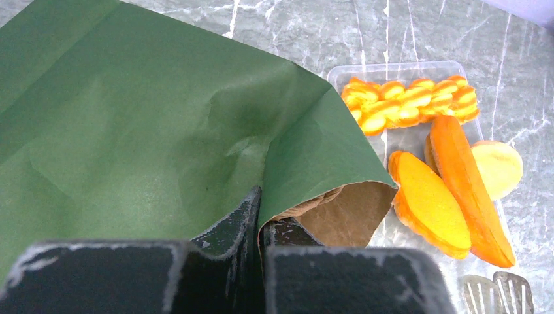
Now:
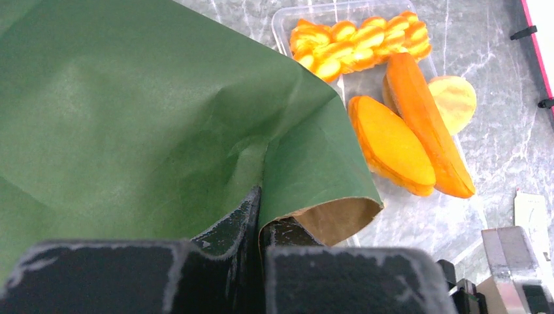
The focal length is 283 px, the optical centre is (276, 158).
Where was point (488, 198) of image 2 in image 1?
[532, 271]
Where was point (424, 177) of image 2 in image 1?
[459, 240]
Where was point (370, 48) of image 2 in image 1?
[417, 107]
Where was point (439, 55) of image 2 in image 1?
[487, 118]
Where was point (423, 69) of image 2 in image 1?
[468, 131]
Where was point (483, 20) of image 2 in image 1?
[539, 86]
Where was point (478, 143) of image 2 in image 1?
[524, 211]
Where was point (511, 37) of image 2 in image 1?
out of view
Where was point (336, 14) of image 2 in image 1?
[387, 73]
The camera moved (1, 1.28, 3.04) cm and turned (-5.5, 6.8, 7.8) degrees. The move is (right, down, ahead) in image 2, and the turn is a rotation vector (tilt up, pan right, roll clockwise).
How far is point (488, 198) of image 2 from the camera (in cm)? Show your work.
In image 1: (532, 271)
Lens distortion: small
Corrected for the turn = (532, 271) rotated by (5.5, -6.8, -7.8) degrees = (481, 203)
Parallax in x = 481 - 488 = -7 px, too small to triangulate
Depth ≈ 46.4 cm
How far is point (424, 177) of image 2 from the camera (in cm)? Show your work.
In image 1: (459, 240)
Lens distortion: small
Corrected for the turn = (459, 240) rotated by (5.5, -6.8, -7.8) degrees = (419, 186)
Parallax in y = 186 - 177 = 9 px, too small to triangulate
Depth ≈ 31.1 cm
